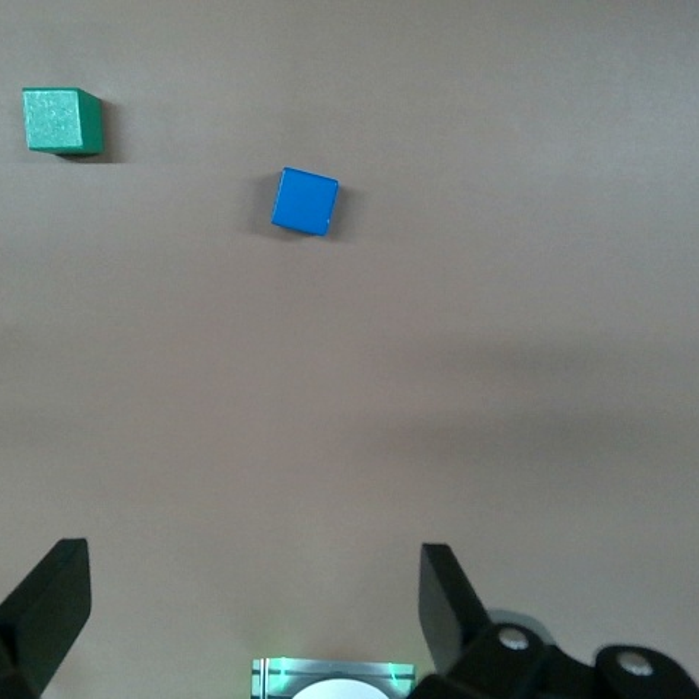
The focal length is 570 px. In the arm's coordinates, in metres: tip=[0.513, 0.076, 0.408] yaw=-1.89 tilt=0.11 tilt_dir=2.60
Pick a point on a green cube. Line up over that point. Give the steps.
Green cube: pixel (63, 121)
Going straight down, the gripper lands at: (292, 318)
Offset right in the image ≈ -0.191 m
Offset up in the image ≈ 0.181 m
Image right, in the arm's axes = (cos(yaw), sin(yaw)) = (cos(-1.89), sin(-1.89)) = (-0.314, -0.949)
Image up, in the arm's axes = (-sin(yaw), cos(yaw)) = (0.949, -0.314)
Move = offset right * image right + offset up * image up = -0.191 * (-0.314, -0.949) + 0.181 * (0.949, -0.314) = (0.232, 0.124) m
Target = tip + move = (0.513, 0.076) + (0.232, 0.124) = (0.745, 0.200) m
Distance to move = sqrt(0.232^2 + 0.124^2) = 0.263 m
Lined up before moving (within 0.02 m)? 0.263 >= 0.02, so no
